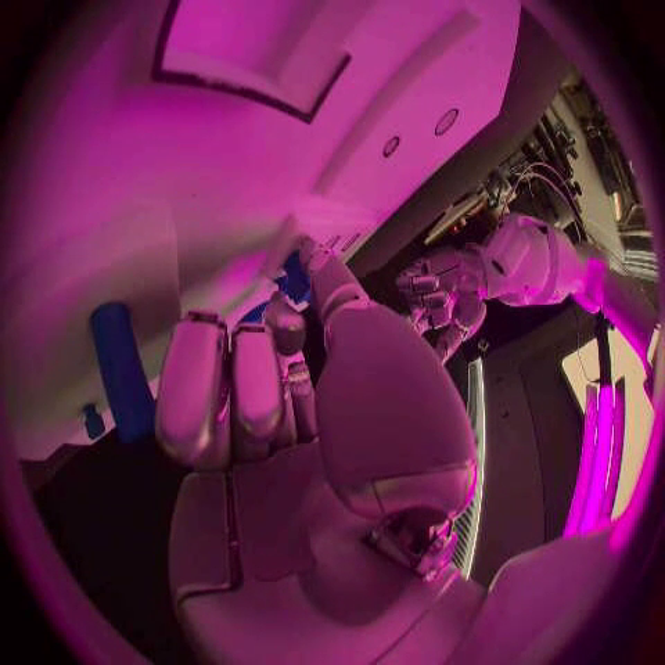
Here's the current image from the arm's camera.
| the spot at (279, 236) depth | 10.6 centimetres |
| closest to lens, the spot at (416, 176) or the spot at (216, 229) | The spot at (216, 229) |
| true distance the spot at (194, 290) to the spot at (324, 198) | 8.5 centimetres |
| the spot at (324, 198) camera depth | 9.9 centimetres |
| the spot at (194, 290) depth value | 8.6 centimetres |
